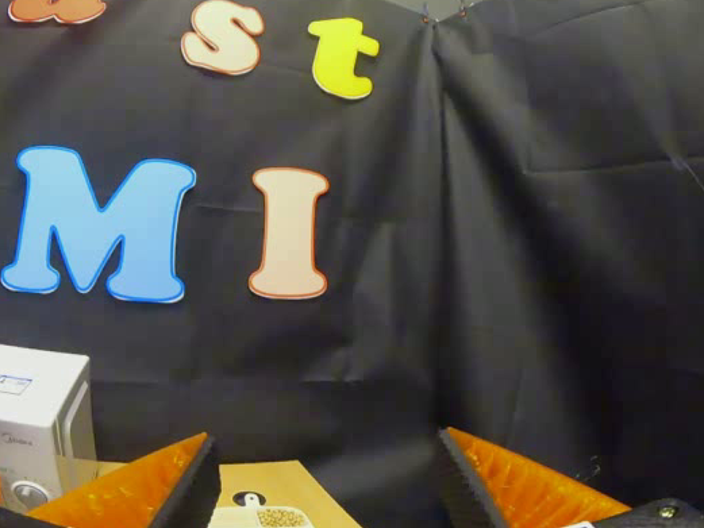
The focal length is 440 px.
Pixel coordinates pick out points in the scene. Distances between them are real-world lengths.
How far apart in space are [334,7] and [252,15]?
0.254 meters

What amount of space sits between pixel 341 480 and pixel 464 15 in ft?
4.608

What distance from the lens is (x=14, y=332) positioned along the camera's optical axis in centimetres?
59.3

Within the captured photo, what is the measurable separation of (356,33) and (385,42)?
0.313ft

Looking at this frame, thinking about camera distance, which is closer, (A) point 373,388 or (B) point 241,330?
(B) point 241,330

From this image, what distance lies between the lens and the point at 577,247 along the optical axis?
74.1cm

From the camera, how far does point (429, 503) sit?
0.895m

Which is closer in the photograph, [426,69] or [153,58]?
[153,58]

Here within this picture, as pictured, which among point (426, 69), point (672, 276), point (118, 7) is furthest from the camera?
point (426, 69)

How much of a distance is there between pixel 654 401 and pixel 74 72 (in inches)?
51.30

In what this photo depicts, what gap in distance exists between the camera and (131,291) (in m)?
0.716

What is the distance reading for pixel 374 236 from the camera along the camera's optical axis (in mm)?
965

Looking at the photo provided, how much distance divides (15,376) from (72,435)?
12.9 centimetres

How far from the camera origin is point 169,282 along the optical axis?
0.752m

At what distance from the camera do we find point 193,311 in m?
0.773

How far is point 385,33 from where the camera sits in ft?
3.443

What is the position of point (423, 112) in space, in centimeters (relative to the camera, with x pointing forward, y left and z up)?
(103.4, -18.8, 43.7)

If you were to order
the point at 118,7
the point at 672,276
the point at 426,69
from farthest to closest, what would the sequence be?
the point at 426,69
the point at 118,7
the point at 672,276

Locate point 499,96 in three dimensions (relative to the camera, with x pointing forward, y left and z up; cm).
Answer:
(91.4, -35.5, 44.7)

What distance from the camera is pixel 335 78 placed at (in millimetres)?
953

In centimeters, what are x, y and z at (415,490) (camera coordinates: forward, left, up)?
(89.3, -16.0, -61.2)

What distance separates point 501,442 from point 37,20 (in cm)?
141.0

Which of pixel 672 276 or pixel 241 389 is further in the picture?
pixel 241 389
